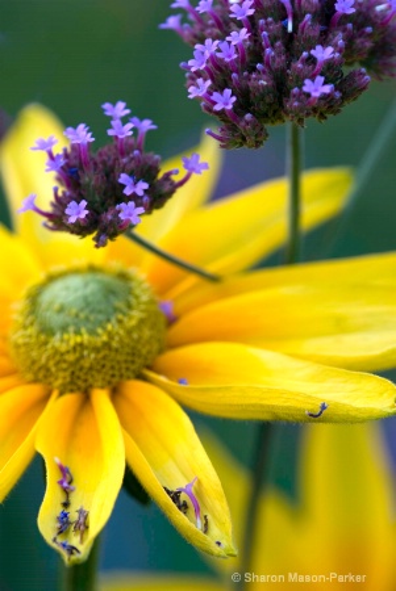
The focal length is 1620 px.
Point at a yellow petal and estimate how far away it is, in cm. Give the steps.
Position in the image: (249, 223)
Edge pixels: (149, 271), (349, 179)
Apparent span = √((349 - 149)² + (271 - 179)²) = 220 px
Real span ≈ 3.4 cm
Distance = focal length × real span / apparent span = 1620 × 3.4 / 220 = 25.0 cm
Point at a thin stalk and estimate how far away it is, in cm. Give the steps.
Position in the image: (294, 193)
Edge pixels: (292, 263), (294, 124)
Apparent span = √((294 - 292)² + (263 - 124)²) = 139 px
Real span ≈ 1.9 cm
Distance = focal length × real span / apparent span = 1620 × 1.9 / 139 = 22.1 cm
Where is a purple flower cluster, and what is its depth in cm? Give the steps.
Position in the image: (107, 179)
Edge pixels: (20, 212), (198, 154)
Apparent span = √((198 - 20)² + (212 - 154)²) = 187 px
Real span ≈ 2.5 cm
Distance = focal length × real span / apparent span = 1620 × 2.5 / 187 = 21.7 cm
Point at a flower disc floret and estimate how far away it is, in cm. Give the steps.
Position in the image: (87, 330)
Edge pixels: (11, 347), (162, 313)
Apparent span = √((162 - 11)² + (347 - 313)²) = 155 px
Real span ≈ 2.2 cm
Distance = focal length × real span / apparent span = 1620 × 2.2 / 155 = 23.0 cm
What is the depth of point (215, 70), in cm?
20.7
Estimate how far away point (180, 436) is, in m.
0.212
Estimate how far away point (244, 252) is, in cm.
24.6
